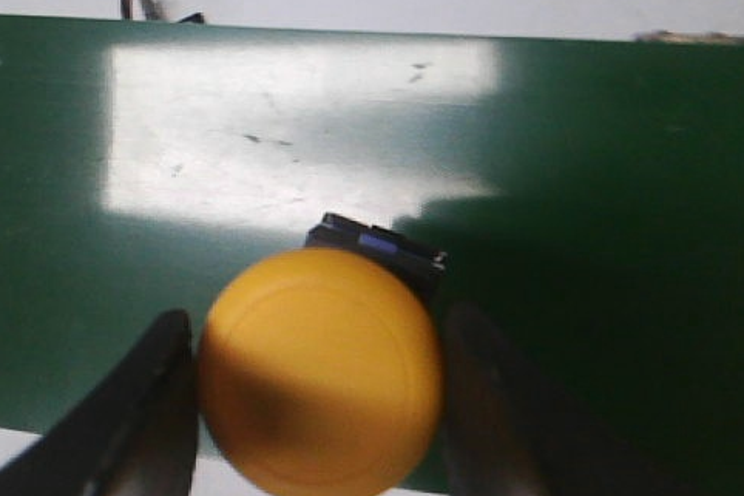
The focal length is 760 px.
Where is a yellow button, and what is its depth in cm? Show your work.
Position in the image: (320, 356)
Edge pixels: (199, 377), (440, 377)
Apparent size = 440 - 199 = 241 px
Physical size ≈ 3.4 cm
Depth = focal length * physical size / apparent size = 760 * 3.4 / 241 = 10.7 cm
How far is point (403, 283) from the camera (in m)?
0.113
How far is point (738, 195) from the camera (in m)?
0.228
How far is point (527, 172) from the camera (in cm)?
24.1
